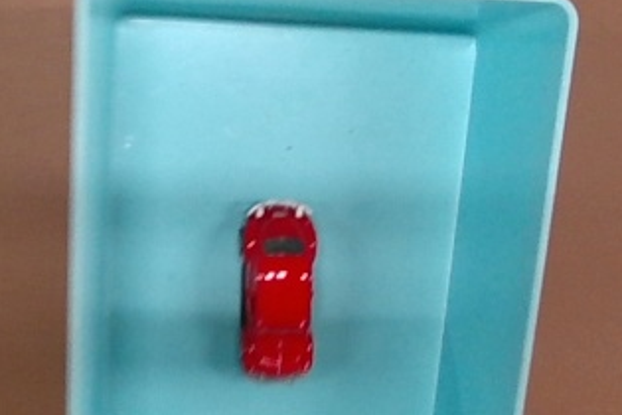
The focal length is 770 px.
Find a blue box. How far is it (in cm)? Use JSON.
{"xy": [401, 107], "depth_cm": 47.4}
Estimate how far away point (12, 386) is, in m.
0.495
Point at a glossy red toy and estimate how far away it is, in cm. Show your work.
Position in the image: (277, 236)
Edge pixels: (278, 202), (278, 378)
Span in the image = 378 − 202 = 176 px
Physical span ≈ 10.8 cm
Distance = focal length × physical span / span in the image = 770 × 10.8 / 176 = 47.2 cm
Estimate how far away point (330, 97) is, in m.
0.471
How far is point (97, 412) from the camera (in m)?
0.459
